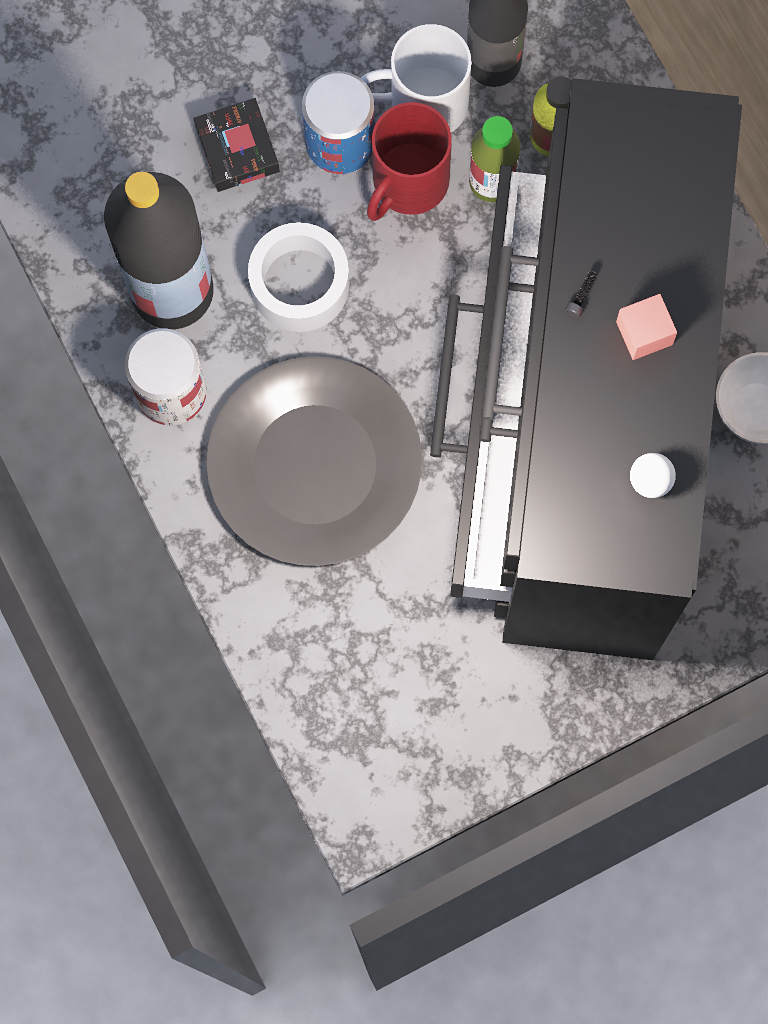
Q1. Tell which is farther away: the spot at (187,416) or the ball @ (652,475). Answer in a sentence.
A1. Between the spot at (187,416) and the ball @ (652,475), the greater distance from the camera belongs to the spot at (187,416).

Q2. the depth at the mug @ (409,160)? Answer in a sentence.
A2. The estimated depth of the mug @ (409,160) from the camera is 2.63 m.

Q3. How far does the camera sit from the bottle @ (492,155)? Answer in a sentence.
A3. The z-distance from the camera to the bottle @ (492,155) is 2.51 m.

Q4. Can you tell how far the plate @ (314,461) is from the camera? Answer in a sentence.
A4. Looking through the camera, the plate @ (314,461) is about 2.56 m away.

Q5. Estimate how far from the lens the spot at (443,231) is. Answer in a sentence.
A5. The spot at (443,231) lies at roughly 2.62 m from the camera.

Q6. In the actual world, the ball @ (652,475) is how far from the plate @ (314,461)? Answer in a sentence.
A6. The Euclidean distance from the ball @ (652,475) to the plate @ (314,461) measures 0.50 m.

Q7. Using depth, how far is the bottle @ (492,155) from the spot at (198,182)? Answer in a sentence.
A7. As the crow flies, the bottle @ (492,155) to the spot at (198,182) is 0.33 m.

Q8. the spot at (190,384) or the spot at (39,449) nearer to camera
Answer in a sentence.
A8. Measured from the camera, the closer of the spot at (190,384) and the spot at (39,449) is the spot at (190,384).

